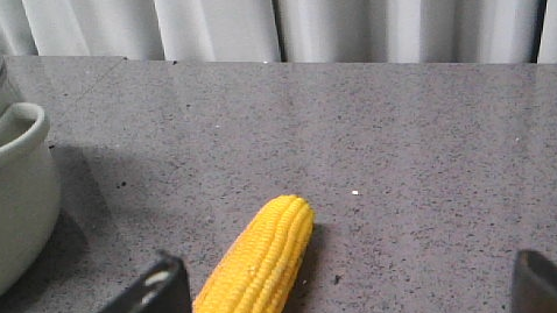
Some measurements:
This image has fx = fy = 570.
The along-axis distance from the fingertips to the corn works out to one hundred seventy-seven millimetres.
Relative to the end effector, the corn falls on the left.
